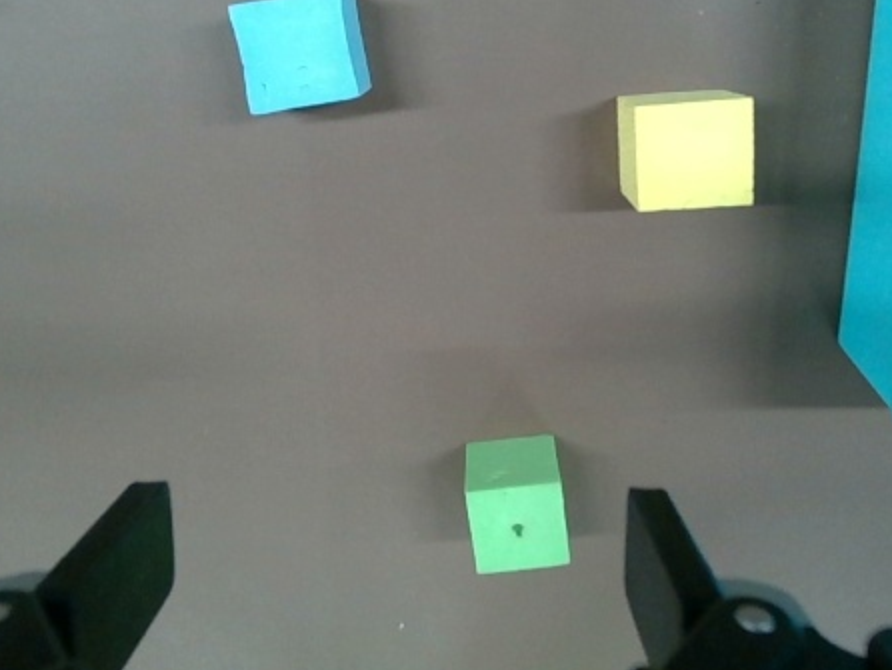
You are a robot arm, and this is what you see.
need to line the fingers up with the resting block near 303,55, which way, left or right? Easy: left.
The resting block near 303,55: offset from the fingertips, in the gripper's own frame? Move 0.070 m to the left, 0.120 m up and 0.274 m forward.
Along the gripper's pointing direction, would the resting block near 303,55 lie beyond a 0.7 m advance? no
